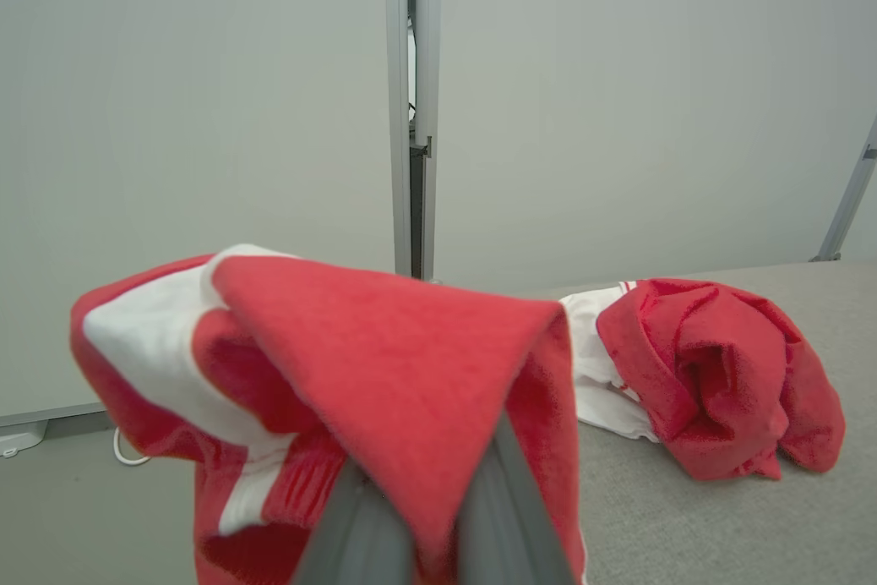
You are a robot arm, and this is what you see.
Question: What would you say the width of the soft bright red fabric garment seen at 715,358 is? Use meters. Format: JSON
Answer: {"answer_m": 0.093}

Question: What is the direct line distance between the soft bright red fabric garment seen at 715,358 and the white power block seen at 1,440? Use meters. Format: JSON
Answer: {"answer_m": 1.055}

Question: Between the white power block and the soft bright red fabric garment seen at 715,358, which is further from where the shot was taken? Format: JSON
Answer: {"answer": "white power block"}

